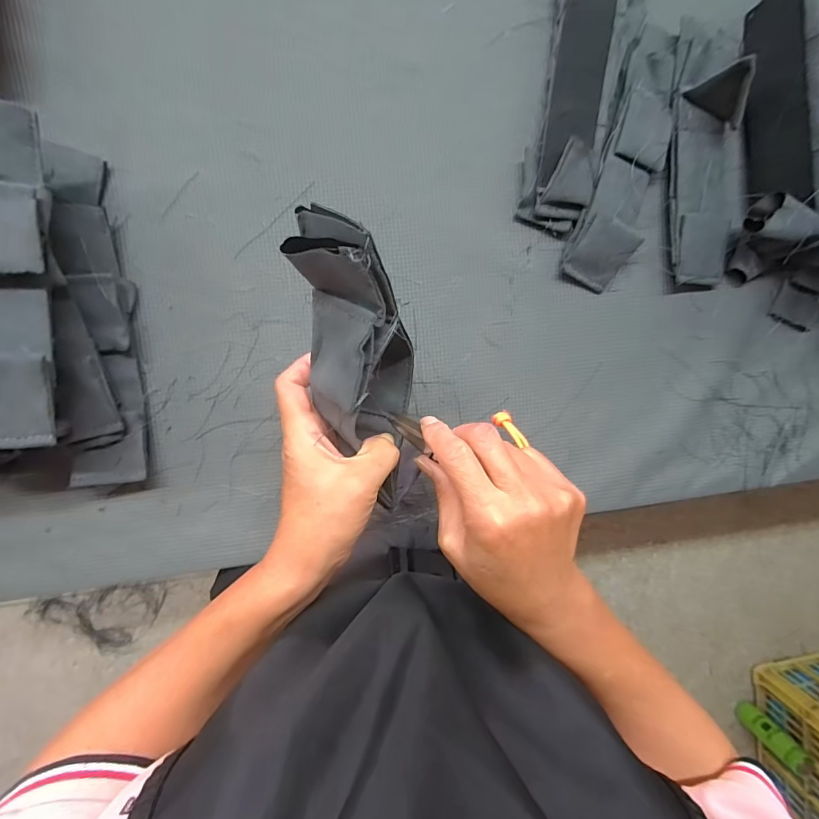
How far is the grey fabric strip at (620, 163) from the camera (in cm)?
33.1
